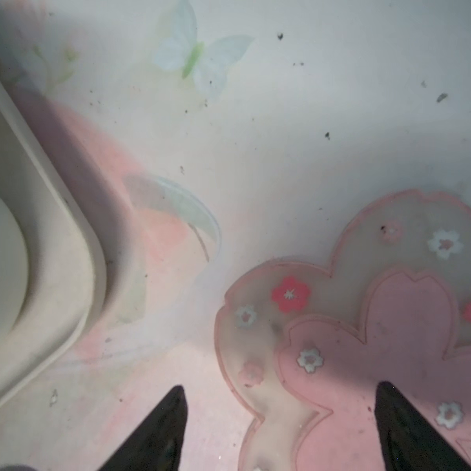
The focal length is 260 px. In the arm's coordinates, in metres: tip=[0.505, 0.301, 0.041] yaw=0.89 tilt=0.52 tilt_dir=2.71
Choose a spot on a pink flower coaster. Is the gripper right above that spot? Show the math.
Pink flower coaster: pixel (404, 326)
Spot straight below the gripper: (283, 367)
Error right in the image ≈ 0.051 m
Error up in the image ≈ 0.020 m
Image right, in the arm's axes = (cos(yaw), sin(yaw)) = (cos(0.89), sin(0.89)) = (0.629, 0.777)
Image up, in the arm's axes = (-sin(yaw), cos(yaw)) = (-0.777, 0.629)
Move = error right × image right + error up × image up = 0.051 × (0.629, 0.777) + 0.020 × (-0.777, 0.629) = (0.017, 0.052) m
Goal = tip + move = (0.505, 0.301) + (0.017, 0.052) = (0.522, 0.353) m
Length of the move = √(0.017² + 0.052²) = 0.055 m
Lined up (within 0.02 m)? 0.055 ≥ 0.02, so no
